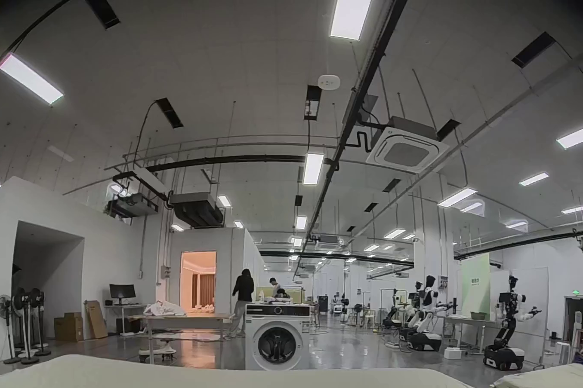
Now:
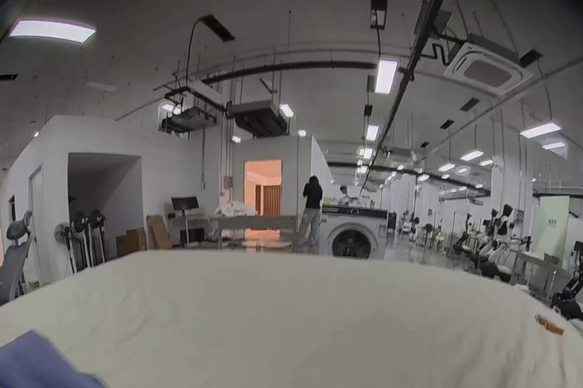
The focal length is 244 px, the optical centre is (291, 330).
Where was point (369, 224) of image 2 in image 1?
[293, 321]
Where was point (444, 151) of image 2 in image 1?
[369, 232]
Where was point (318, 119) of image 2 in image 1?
[253, 209]
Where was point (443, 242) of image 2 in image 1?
[373, 319]
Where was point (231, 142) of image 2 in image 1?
[170, 231]
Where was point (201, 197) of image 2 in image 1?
[138, 286]
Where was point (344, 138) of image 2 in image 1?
[276, 228]
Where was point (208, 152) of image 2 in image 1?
[147, 241]
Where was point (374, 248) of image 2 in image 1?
[299, 344]
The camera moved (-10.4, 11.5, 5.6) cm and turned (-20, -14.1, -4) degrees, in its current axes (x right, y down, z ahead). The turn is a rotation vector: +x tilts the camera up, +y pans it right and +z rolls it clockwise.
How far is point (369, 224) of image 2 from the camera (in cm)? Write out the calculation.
Match in image 1: (293, 321)
Lens distortion: too large to triangulate
Depth: about 191.6 cm
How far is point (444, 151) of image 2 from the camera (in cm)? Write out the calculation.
Match in image 1: (369, 232)
Lens distortion: too large to triangulate
Depth: about 584.3 cm
